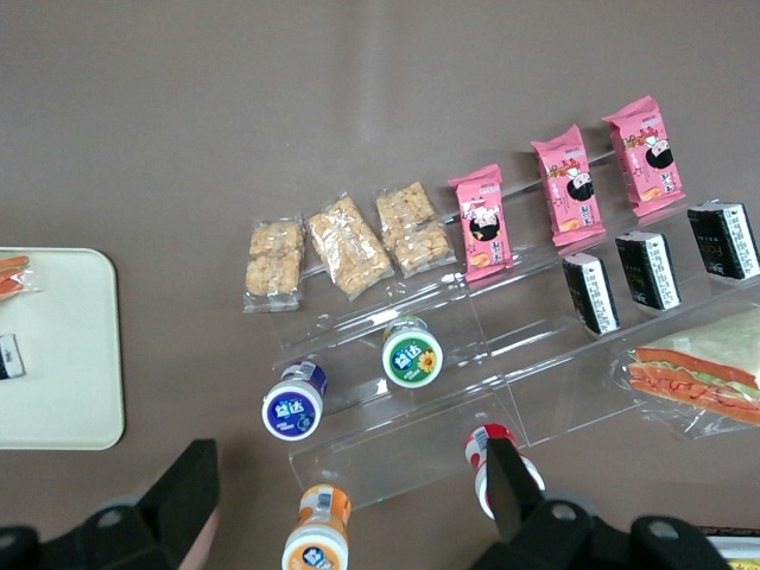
<question>Find the left/right offset of the orange-lidded canister seen at x=317, y=542 relative to the tips of the gripper.</question>
<answer>left by 4.7 cm</answer>
<question>What is the remaining forward travel for the fingers to reach the blue-lidded canister seen at x=292, y=407?</question>
<answer>26.2 cm</answer>
<question>Estimate how much forward motion is left before the fingertips draw even with the green gum.</question>
<answer>26.5 cm</answer>
<question>Along the gripper's pointing direction, how far is the fingertip plane from the orange-lidded canister seen at x=317, y=542?</question>
<answer>20.0 cm</answer>
<question>Work out how far left or right the blue-lidded canister seen at x=292, y=407 is from the claw.</question>
<answer>left by 7.8 cm</answer>
<question>I need to center on the green gum. Shift left or right?</question>
<answer>right</answer>
